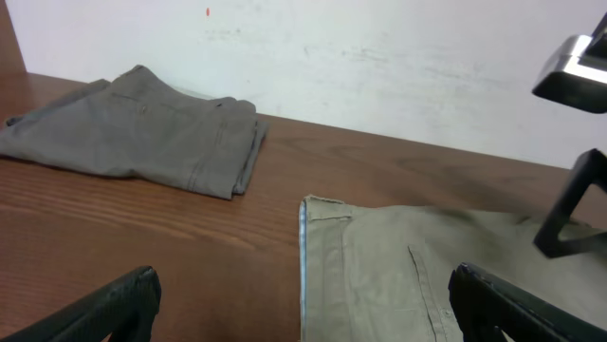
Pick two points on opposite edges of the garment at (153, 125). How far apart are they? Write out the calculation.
Real size ≈ 30.8 cm
Opposite edges: (44, 106), (259, 145)
Size in the image = √((259 − 44)² + (145 − 106)²) = 219 px
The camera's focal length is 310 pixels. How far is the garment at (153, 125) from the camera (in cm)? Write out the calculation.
Depth = focal length × real size ÷ size in the image = 310 × 30.8 ÷ 219 = 43.6 cm
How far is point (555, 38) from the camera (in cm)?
50.6
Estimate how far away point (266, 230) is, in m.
0.35
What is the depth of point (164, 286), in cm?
26.8
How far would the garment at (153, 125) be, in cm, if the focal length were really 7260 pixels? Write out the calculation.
Depth = focal length × real size ÷ size in the image = 7260 × 30.8 ÷ 219 = 1021.0 cm
